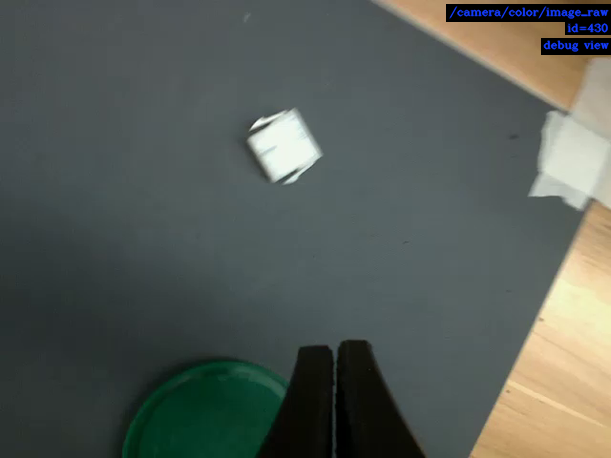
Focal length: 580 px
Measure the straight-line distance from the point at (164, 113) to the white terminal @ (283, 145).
Approximately 53 mm.
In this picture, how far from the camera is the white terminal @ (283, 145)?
Approximately 255 mm.
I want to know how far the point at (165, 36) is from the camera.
Approximately 251 mm.
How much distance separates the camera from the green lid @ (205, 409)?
Approximately 261 mm.
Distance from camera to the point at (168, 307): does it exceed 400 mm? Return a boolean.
False
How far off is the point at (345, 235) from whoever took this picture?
Approximately 273 mm.
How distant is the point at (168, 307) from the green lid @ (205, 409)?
Approximately 49 mm.
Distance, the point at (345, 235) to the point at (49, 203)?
Approximately 129 mm.
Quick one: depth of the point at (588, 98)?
Approximately 300 mm.
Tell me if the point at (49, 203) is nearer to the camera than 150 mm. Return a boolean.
False
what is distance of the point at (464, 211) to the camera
Approximately 286 mm.
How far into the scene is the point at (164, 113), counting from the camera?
Approximately 252 mm.
